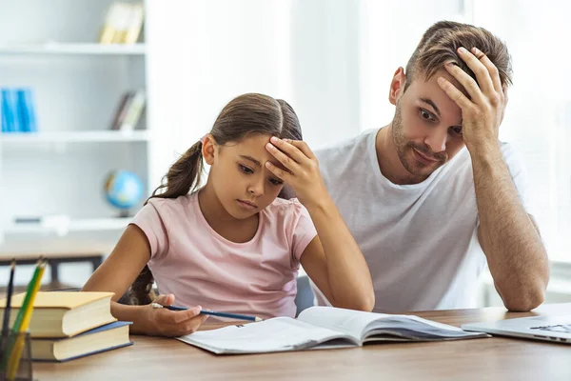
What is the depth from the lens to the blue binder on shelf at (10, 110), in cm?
505.9
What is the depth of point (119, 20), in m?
5.149
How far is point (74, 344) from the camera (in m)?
2.107
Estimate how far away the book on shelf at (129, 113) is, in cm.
515.8
